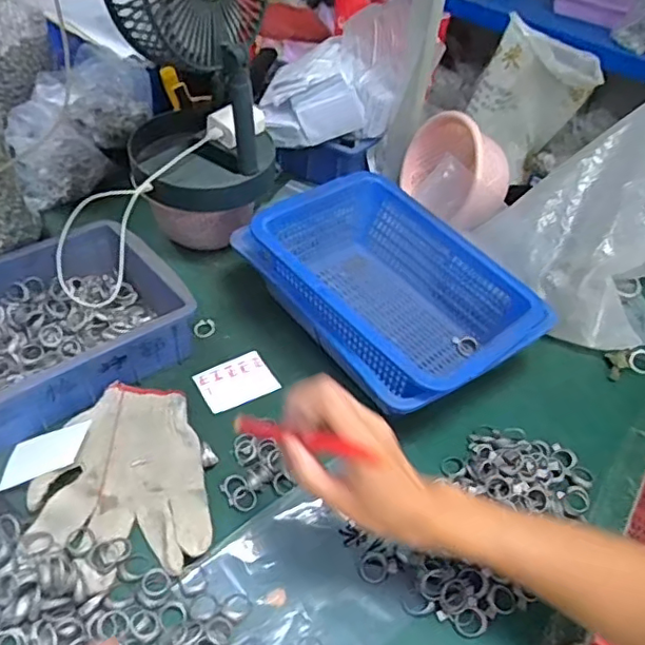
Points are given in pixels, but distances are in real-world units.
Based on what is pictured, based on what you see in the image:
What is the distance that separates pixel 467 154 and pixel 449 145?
0.04m

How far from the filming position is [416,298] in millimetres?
698

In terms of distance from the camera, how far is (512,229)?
71.9cm

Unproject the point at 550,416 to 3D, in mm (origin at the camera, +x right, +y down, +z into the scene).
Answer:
(244, 102, 631)

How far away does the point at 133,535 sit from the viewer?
486 mm

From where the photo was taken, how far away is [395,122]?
2.815 ft

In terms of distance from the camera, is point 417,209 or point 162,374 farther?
point 417,209

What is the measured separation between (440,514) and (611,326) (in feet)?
1.34

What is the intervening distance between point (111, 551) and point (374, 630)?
8.47 inches

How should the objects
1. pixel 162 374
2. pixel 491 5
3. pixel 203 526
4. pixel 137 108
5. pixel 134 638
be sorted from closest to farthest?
pixel 134 638 < pixel 203 526 < pixel 162 374 < pixel 137 108 < pixel 491 5

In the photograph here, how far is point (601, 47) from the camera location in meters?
2.36

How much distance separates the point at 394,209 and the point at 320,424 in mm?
391

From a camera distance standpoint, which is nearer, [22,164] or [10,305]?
[10,305]

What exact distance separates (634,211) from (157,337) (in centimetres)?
53.1

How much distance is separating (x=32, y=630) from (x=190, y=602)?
0.11 meters

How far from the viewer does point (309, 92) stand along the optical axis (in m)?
0.81

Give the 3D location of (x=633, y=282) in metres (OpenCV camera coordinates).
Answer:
(0.406, -0.050, 0.780)

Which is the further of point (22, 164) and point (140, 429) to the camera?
point (22, 164)

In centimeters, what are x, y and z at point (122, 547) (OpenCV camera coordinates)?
(-15.9, 18.0, 47.4)

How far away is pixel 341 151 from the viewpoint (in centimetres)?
84.9

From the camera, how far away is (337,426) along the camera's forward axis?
1.202 feet

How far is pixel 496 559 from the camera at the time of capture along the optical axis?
39.0 centimetres

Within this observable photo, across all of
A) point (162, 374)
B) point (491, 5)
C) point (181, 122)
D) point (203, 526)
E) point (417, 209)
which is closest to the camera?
point (203, 526)
